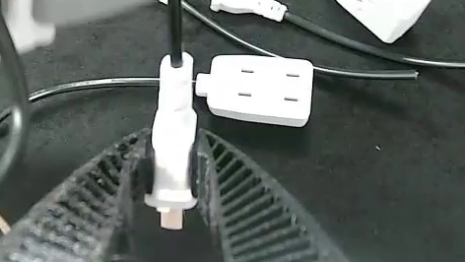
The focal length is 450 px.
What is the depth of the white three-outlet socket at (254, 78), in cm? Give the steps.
True size ≈ 3.2 cm
Edges: (250, 122), (257, 55)
Apparent size = √((257 - 250)² + (122 - 55)²) = 67 px
Depth = focal length × true size / apparent size = 450 × 3.2 / 67 = 21.5 cm
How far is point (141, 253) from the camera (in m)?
0.214
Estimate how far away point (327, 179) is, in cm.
21.5
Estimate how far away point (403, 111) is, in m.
0.220
